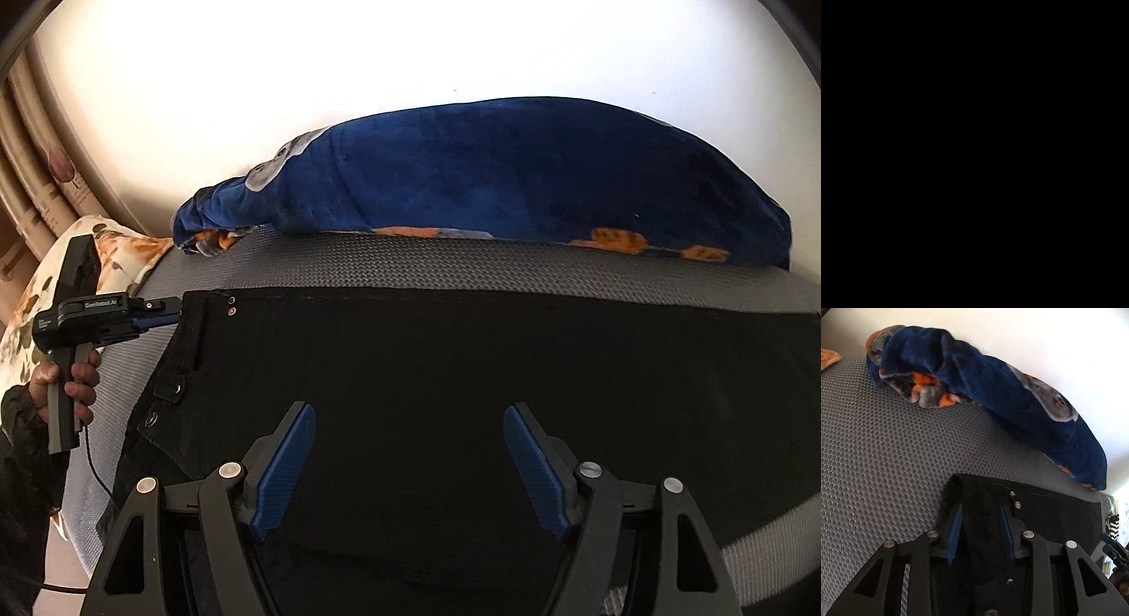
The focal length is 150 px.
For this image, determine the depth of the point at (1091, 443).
22.2 cm.
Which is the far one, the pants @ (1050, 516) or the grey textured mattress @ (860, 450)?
The pants.
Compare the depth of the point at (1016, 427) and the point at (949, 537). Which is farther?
The point at (1016, 427).
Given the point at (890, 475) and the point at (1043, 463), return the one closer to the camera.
The point at (890, 475).
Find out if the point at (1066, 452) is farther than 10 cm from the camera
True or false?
True.
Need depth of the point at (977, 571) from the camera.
10.8 cm.
